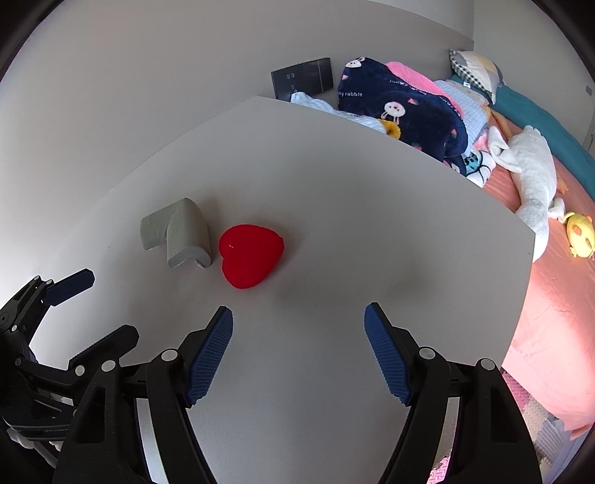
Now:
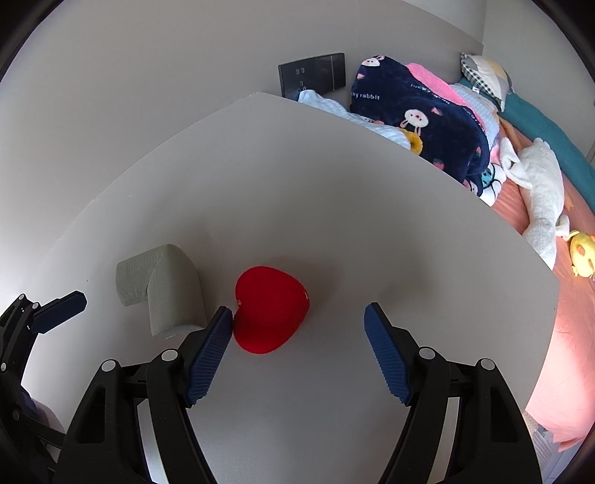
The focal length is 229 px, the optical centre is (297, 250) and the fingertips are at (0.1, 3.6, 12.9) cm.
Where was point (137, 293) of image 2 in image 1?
[158, 235]
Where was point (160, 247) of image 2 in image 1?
[179, 201]
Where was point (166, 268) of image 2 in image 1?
[183, 213]
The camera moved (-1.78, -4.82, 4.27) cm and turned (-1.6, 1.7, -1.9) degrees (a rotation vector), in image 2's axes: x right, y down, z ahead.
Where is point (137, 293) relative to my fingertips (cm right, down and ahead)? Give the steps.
Same point in image 1: (158, 235)
Lens distortion: too large to triangulate
Depth by eye ≈ 11.7 cm
Right of the camera ≈ -10.1 cm
Down from the camera ≈ 2.8 cm
From the fingertips = (right, down, depth) − fingertips = (-10.1, 2.8, 11.7) − (0.1, 3.6, 12.9) = (-10.2, -0.8, -1.2) cm
Between the fingers? no
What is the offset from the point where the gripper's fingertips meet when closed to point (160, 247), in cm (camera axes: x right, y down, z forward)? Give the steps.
Same point in image 1: (179, 201)
Lens distortion: too large to triangulate
Depth by eye ≈ 12.6 cm
Right of the camera ≈ -8.6 cm
Down from the camera ≈ -0.2 cm
From the fingertips = (right, down, depth) − fingertips = (-8.6, -0.2, 12.6) − (0.1, 3.6, 12.9) = (-8.7, -3.8, -0.3) cm
Between the fingers? no
